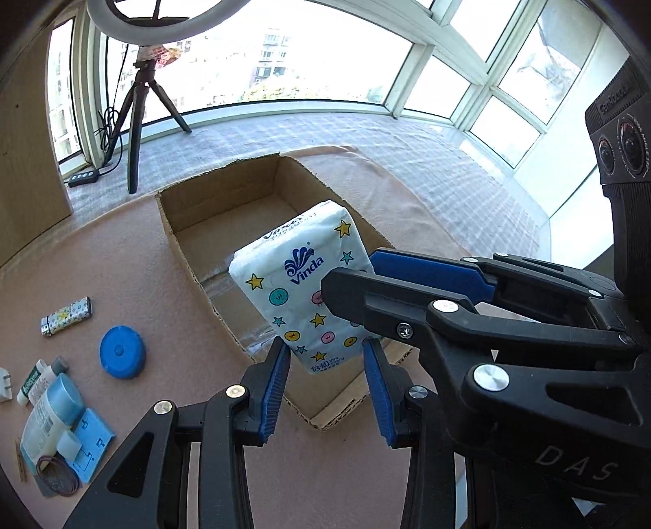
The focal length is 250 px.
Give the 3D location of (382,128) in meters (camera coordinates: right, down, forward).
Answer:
(0.164, -0.441, 0.633)

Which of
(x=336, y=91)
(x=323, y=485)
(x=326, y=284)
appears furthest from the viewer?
(x=336, y=91)

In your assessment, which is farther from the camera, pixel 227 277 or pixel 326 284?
pixel 227 277

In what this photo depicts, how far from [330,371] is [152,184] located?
1.146 ft

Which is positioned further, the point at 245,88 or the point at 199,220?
the point at 245,88

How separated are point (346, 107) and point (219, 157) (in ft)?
1.547

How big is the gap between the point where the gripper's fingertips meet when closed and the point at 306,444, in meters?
0.122

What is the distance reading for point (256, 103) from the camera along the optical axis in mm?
467

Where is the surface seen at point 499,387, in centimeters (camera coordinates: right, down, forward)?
(2.8, 1.8, 3.1)

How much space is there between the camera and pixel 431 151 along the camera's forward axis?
65.6 centimetres

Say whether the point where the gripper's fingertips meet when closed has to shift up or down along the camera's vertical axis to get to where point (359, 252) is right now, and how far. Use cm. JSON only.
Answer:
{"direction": "up", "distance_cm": 4.5}

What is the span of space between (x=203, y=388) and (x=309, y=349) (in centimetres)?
13.5

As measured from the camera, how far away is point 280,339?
0.375 feet

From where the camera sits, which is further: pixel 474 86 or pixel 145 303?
pixel 474 86

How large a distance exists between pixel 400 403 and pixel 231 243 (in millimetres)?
243

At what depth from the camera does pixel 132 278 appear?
208 mm

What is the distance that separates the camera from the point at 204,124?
397 millimetres

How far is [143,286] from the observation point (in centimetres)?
20.9

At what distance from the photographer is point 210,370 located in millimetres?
193

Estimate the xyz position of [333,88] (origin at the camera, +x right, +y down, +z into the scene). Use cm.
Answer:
(2.0, -54.2, 56.6)

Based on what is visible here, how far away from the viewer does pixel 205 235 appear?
0.258 meters

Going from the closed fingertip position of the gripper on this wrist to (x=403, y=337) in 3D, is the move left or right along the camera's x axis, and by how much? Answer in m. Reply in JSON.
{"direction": "right", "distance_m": 0.023}

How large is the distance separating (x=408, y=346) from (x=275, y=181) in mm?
258

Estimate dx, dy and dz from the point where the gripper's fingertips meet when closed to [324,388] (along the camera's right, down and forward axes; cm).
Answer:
(-0.2, 6.6, 8.3)

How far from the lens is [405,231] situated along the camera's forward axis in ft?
1.220

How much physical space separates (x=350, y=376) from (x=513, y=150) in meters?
1.550

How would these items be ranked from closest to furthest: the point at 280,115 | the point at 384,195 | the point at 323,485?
the point at 323,485 < the point at 384,195 < the point at 280,115
